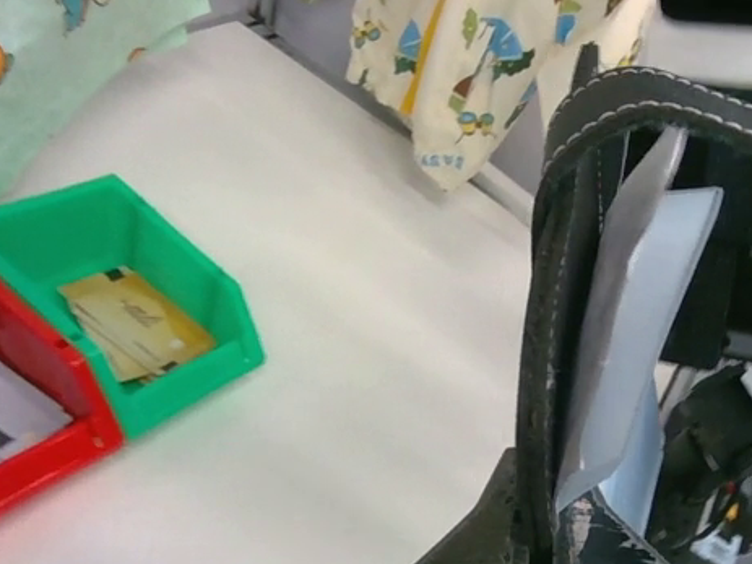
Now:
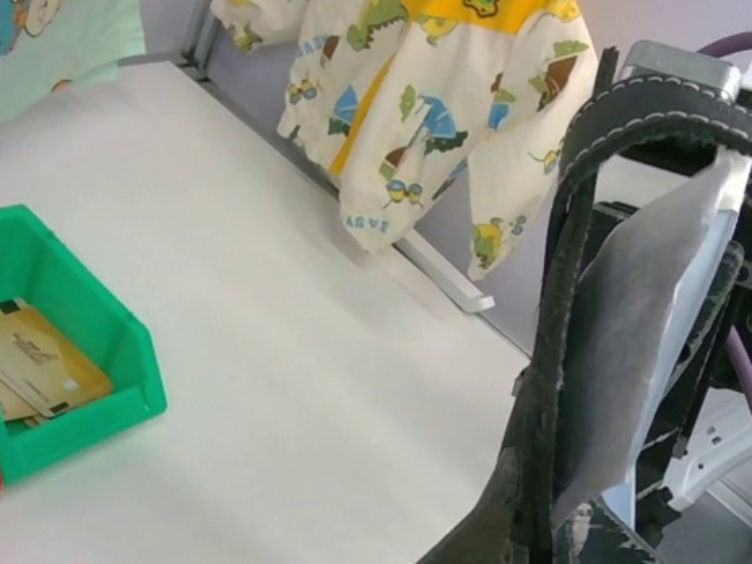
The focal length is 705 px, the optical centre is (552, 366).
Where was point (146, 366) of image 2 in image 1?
[242, 320]
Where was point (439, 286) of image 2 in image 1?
[518, 218]
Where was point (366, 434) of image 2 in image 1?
[459, 373]
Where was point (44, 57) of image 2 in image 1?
[115, 26]
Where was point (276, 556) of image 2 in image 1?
[383, 496]
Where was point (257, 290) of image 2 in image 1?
[342, 239]
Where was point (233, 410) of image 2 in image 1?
[329, 358]
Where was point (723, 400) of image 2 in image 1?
out of view
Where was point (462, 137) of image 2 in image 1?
[529, 56]
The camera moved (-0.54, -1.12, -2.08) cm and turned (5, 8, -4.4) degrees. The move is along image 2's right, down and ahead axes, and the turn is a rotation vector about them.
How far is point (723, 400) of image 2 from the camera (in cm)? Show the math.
In image 1: out of view, so can't triangulate
Estimated depth ~ 61.8 cm
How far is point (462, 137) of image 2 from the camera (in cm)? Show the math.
In image 1: (529, 56)
Lens distortion: small
Corrected for the turn = (529, 56) rotated by (-5, -8, 4.4) degrees = (453, 119)
Parallax in y = 119 - 137 = -18 px
Pixels from centre = 119 - 366 = -247 px
Depth = (focal length * move down - pixels from centre * move ahead) / parallax = (705 * (-1.12) - (-247) * (-2.08)) / (-18) = (-789.6 - 513.76) / (-18) = -1303.36 / (-18) = 72.4 cm
